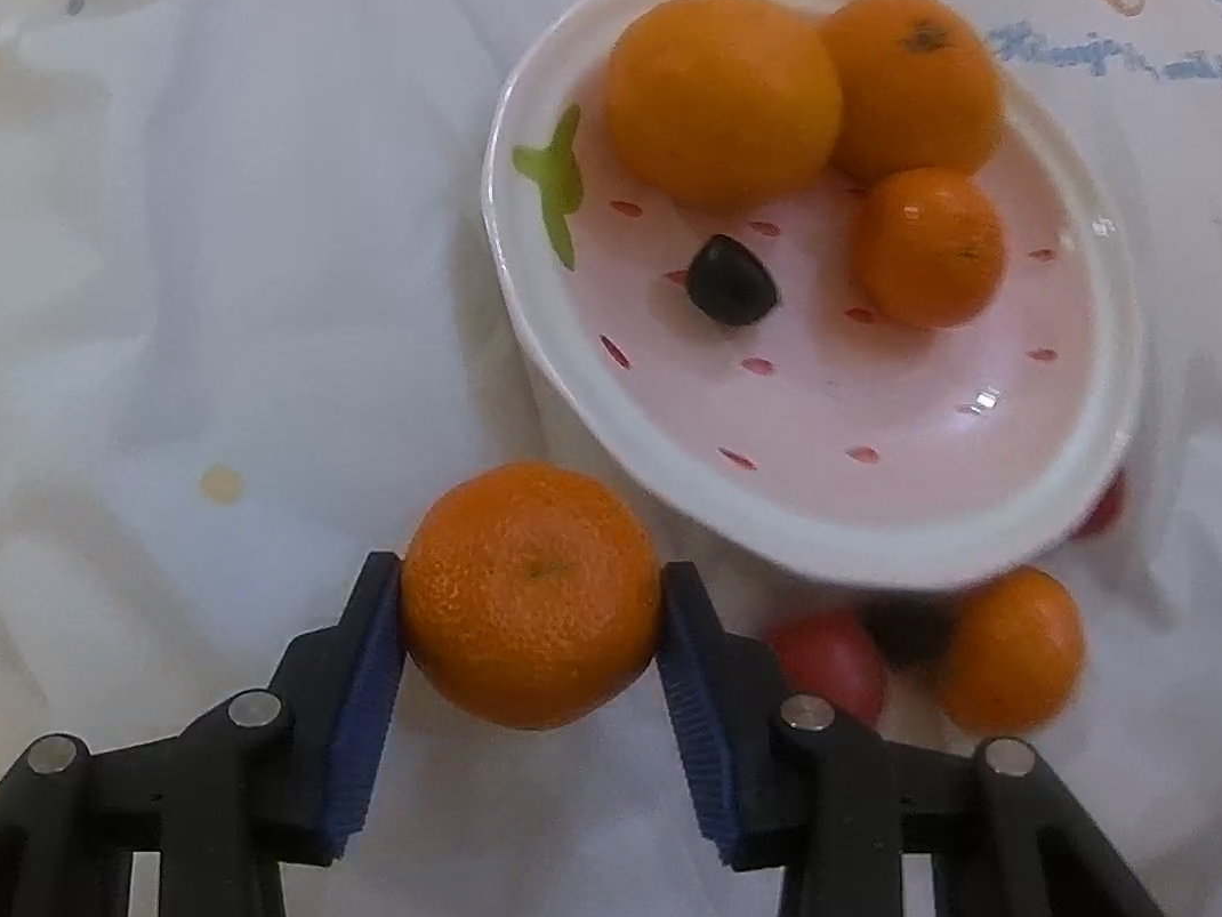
**Which vertical line of a 3x3 composition grid lies closer to the plate near column 1084, row 455: left or right?**
Right

**Suppose I mirror this picture across its vertical axis. Would the plate near column 1084, row 455 then appear on the right or left?**
Left

